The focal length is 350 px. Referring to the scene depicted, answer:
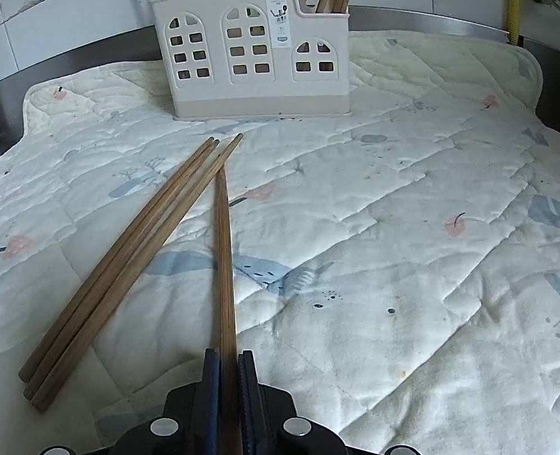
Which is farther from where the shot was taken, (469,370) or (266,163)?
(266,163)

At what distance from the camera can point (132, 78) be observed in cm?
42.5

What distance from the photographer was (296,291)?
0.504 feet

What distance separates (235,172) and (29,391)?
0.632ft

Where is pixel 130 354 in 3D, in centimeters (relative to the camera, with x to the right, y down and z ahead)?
(-6.2, 5.3, 12.9)

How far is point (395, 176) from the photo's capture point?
0.234 meters

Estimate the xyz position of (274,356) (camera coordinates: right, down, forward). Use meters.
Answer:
(-0.001, 0.050, 0.128)

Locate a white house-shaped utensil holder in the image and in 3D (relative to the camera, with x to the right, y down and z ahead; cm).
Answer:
(254,54), at (-1.9, -16.8, 30.7)

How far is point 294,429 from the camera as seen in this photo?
0.235 ft

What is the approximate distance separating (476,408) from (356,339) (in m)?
0.057

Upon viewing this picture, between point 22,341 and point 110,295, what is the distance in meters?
0.056

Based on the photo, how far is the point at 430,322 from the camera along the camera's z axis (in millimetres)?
135

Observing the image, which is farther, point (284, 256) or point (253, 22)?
point (253, 22)

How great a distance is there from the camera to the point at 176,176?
243 mm

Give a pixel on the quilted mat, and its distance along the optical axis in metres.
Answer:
(449, 285), 0.151 metres

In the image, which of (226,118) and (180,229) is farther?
(226,118)

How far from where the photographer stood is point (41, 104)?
17.34 inches

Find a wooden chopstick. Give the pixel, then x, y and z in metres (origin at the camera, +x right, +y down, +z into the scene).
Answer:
[222, 250], at (-0.029, 0.011, 0.174)

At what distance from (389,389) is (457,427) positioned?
0.101 feet

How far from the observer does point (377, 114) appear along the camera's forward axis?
0.340 metres
